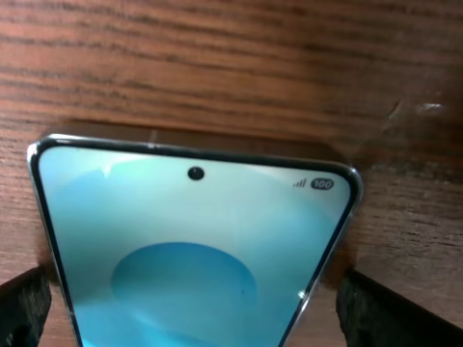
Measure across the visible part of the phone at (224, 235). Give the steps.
True size ≈ 7.2 cm
Endpoints: (47, 235), (340, 235)
Size in pixels = 340 − 47 = 293 px
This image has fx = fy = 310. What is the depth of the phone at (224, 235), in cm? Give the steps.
Depth = focal length × true size / size in pixels = 310 × 7.2 / 293 = 7.6 cm
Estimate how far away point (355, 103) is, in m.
0.064
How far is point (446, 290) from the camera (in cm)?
9.8
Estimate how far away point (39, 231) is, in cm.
8.7
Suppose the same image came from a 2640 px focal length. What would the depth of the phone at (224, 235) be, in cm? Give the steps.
Depth = focal length × true size / size in pixels = 2640 × 7.2 / 293 = 64.9 cm
